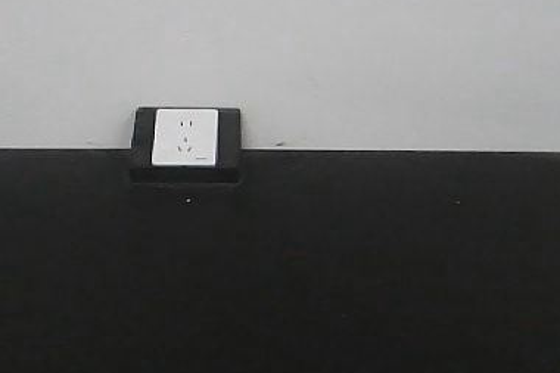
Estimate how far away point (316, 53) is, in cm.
98.9
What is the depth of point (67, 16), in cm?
96.6
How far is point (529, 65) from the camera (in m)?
1.01
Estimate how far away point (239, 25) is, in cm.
97.2
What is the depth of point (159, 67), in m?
1.00
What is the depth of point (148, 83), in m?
1.01
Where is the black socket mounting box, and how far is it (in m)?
(168, 145), 0.970 m
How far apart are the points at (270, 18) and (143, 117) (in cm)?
22.7
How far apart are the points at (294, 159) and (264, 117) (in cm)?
7.4
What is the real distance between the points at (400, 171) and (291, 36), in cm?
24.0
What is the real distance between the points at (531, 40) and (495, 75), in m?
0.07
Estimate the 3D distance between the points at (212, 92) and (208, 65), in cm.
4.1
